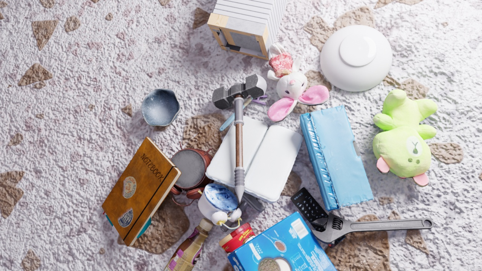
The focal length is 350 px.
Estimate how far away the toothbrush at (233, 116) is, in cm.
91.3
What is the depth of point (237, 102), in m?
0.802
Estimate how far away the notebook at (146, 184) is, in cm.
88.5
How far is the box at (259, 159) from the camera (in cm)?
84.0
